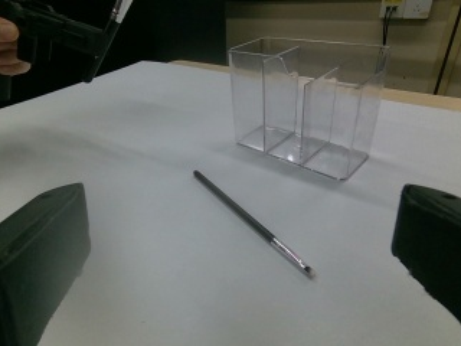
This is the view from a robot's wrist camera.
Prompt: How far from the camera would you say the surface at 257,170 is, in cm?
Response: About 30.2 centimetres

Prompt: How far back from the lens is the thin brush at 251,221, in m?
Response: About 0.239 metres

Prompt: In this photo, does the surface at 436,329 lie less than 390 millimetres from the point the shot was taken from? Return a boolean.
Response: True

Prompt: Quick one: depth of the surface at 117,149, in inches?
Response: About 14.0 inches

